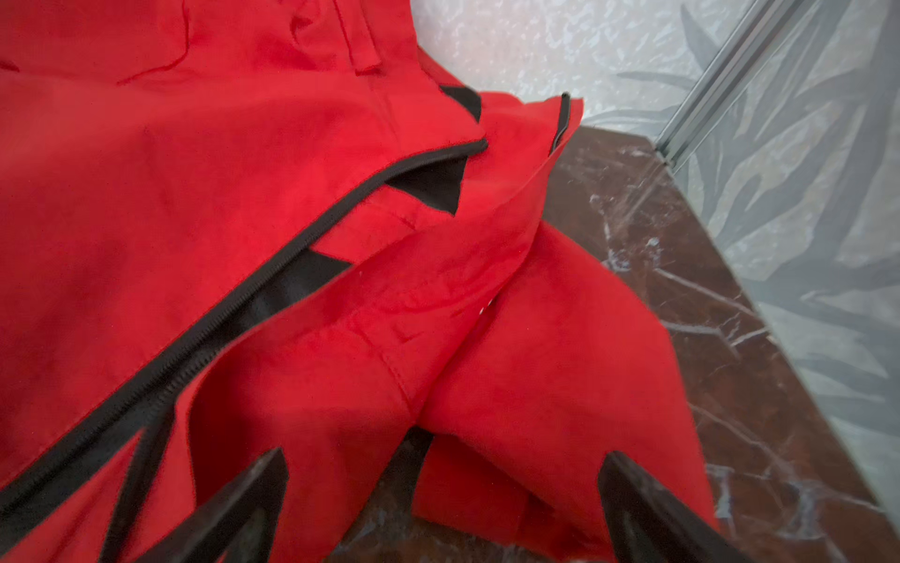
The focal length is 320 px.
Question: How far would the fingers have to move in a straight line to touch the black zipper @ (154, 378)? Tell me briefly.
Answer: The Euclidean distance from the gripper fingertips to the black zipper @ (154, 378) is 4.8 in.

